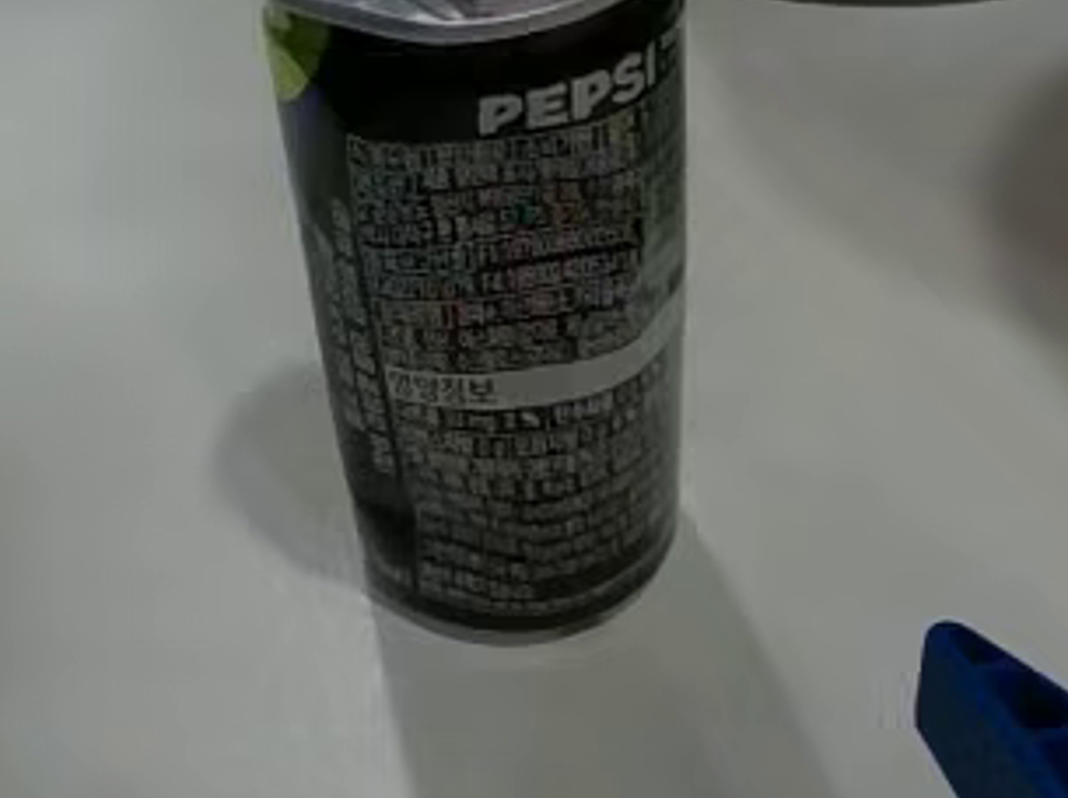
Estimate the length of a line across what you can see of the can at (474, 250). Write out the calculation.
Physical size ~ 4.9 cm
Edge pixels: (308, 272), (679, 224)
Size in the image = sqrt((679 - 308)**2 + (272 - 224)**2) = 374 px
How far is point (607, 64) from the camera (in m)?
0.155
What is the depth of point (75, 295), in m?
0.292
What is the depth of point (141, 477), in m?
0.244
